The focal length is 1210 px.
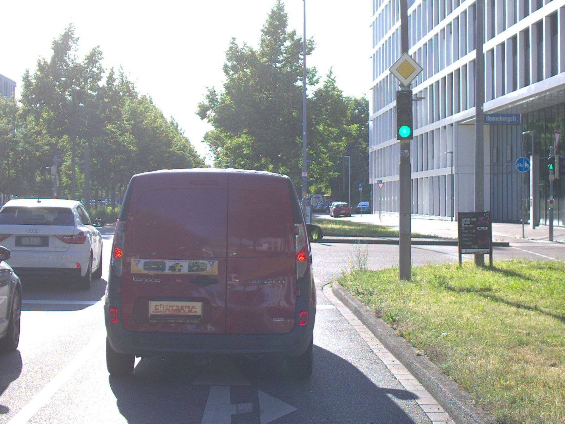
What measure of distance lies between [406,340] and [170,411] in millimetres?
4263

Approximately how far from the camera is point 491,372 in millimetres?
9769

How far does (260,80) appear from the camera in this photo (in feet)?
206

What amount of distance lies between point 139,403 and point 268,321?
3.93 feet

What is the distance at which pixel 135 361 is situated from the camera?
973cm

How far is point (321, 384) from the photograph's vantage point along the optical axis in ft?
33.1

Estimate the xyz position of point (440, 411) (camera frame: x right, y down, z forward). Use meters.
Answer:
(1.17, 1.47, 9.03)

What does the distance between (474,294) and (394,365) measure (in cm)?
598

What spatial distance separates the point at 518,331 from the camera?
12.7m

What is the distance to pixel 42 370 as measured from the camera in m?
10.6

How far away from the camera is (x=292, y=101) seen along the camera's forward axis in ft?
205

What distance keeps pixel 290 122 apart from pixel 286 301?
5357 cm

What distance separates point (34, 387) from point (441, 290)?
922 cm

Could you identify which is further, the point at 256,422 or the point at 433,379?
the point at 433,379

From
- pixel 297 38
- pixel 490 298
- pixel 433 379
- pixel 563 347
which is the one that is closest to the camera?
pixel 433 379

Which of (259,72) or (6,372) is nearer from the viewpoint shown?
(6,372)

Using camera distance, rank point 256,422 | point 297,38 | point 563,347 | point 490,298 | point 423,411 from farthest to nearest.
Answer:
point 297,38 → point 490,298 → point 563,347 → point 423,411 → point 256,422

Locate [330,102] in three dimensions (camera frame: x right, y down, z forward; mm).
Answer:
(2482, -5641, 62696)

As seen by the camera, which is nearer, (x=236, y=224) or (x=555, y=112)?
(x=236, y=224)

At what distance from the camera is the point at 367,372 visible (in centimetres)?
1084

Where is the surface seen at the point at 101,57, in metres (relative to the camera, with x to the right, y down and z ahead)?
(-9.71, -8.22, 64.78)

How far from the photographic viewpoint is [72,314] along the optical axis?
15.3 m

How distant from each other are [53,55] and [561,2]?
27.2 metres
